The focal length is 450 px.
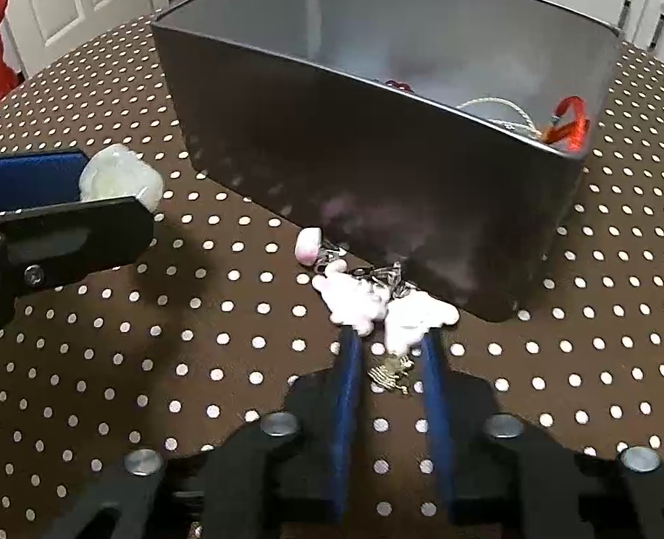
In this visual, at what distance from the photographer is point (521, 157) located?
0.084 metres

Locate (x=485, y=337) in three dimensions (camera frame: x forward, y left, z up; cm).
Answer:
(12.8, -4.5, -2.1)

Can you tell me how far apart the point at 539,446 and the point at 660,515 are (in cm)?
2.7

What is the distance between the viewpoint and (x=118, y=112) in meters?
0.207

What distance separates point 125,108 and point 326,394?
0.634ft

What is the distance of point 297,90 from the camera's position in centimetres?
10.8

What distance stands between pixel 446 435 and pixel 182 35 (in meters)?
0.129

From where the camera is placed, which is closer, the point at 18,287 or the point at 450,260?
the point at 18,287

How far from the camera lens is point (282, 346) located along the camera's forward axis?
0.131 m

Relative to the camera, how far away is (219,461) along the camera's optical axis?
0.071m

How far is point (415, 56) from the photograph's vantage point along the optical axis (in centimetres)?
17.8

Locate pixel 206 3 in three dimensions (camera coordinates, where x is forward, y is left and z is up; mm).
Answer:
(141, 49, 96)

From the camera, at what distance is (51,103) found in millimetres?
223

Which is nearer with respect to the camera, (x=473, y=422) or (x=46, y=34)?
(x=473, y=422)

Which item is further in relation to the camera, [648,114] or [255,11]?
[648,114]

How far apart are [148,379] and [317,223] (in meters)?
0.075

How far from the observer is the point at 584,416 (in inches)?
4.34

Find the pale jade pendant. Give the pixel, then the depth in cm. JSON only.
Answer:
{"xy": [118, 178], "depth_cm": 12.0}
